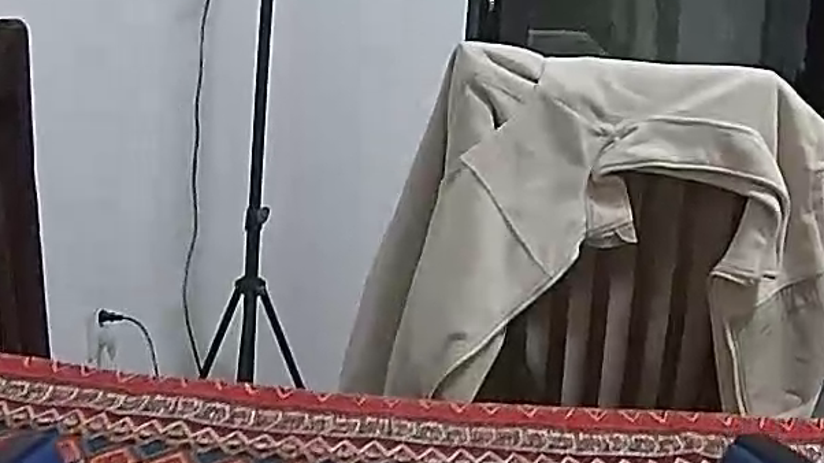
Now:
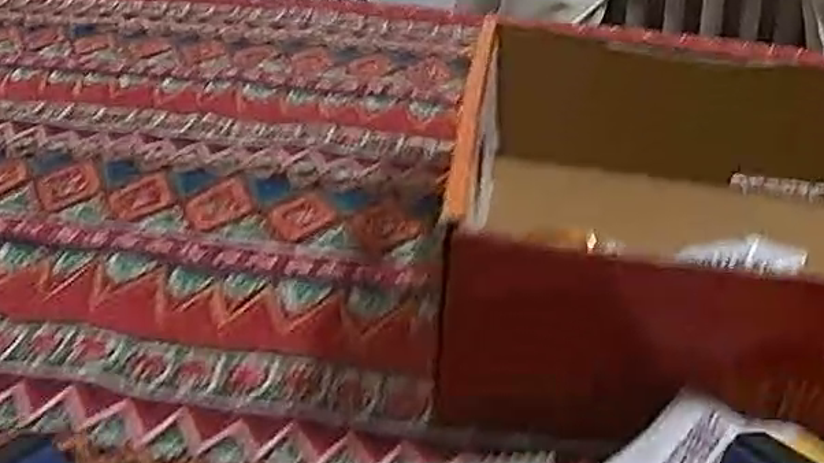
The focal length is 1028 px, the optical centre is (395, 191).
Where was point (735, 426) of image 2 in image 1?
out of view
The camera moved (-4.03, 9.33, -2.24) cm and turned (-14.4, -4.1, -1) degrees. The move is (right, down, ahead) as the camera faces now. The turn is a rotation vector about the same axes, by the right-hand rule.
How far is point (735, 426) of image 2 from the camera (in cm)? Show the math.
In image 1: out of view, so can't triangulate
Depth ~ 28.1 cm
